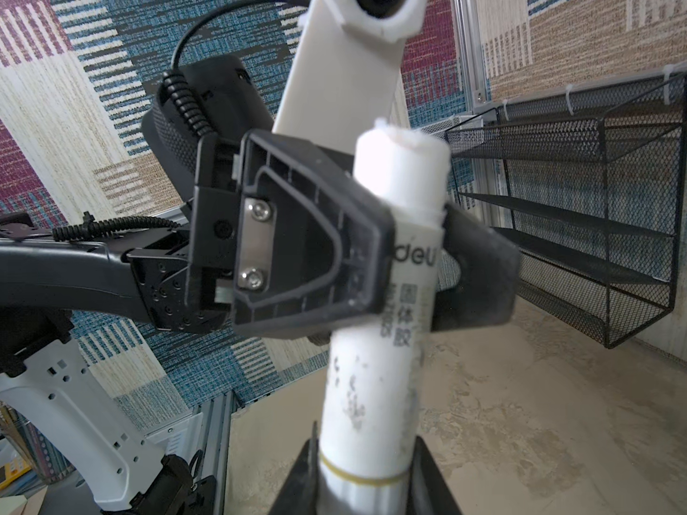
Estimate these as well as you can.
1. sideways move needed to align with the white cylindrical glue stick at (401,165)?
right 0.9 cm
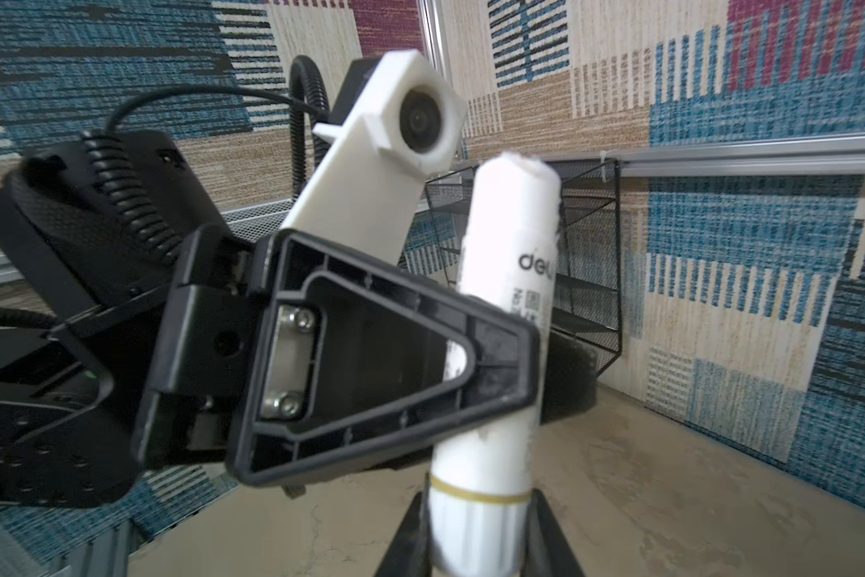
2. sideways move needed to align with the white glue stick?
right 0.2 cm
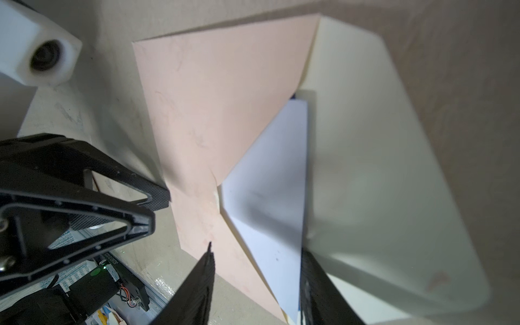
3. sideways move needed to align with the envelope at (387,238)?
right 5.3 cm
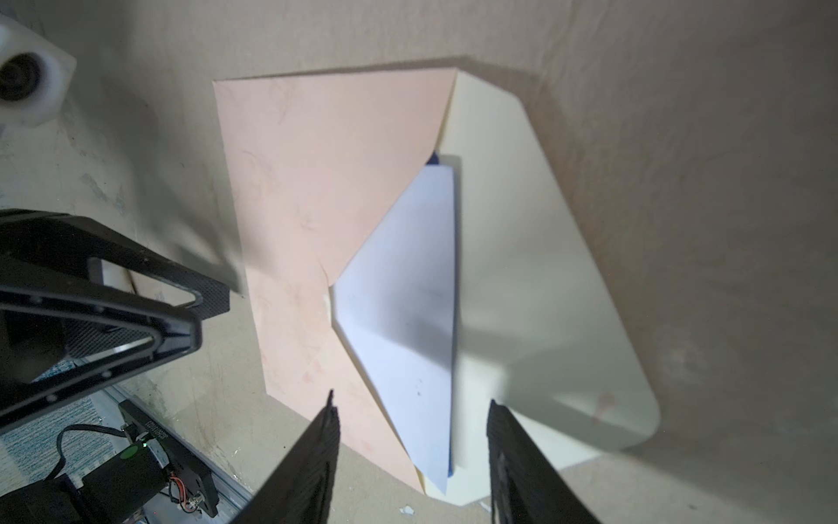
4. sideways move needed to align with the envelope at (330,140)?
left 2.8 cm
